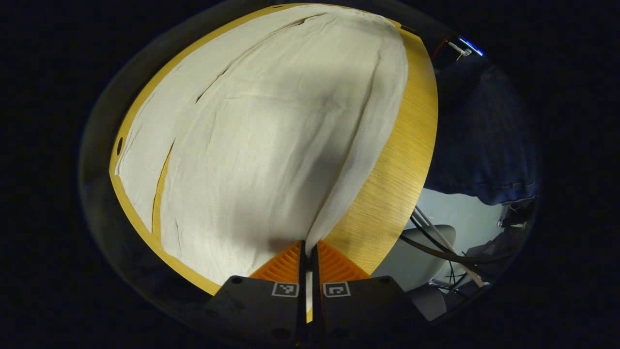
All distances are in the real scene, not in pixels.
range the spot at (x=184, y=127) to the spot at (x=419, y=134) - 26.6 cm
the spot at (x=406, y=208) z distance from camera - 12.7 cm
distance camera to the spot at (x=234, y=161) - 13.2 cm
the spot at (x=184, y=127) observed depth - 13.4 cm
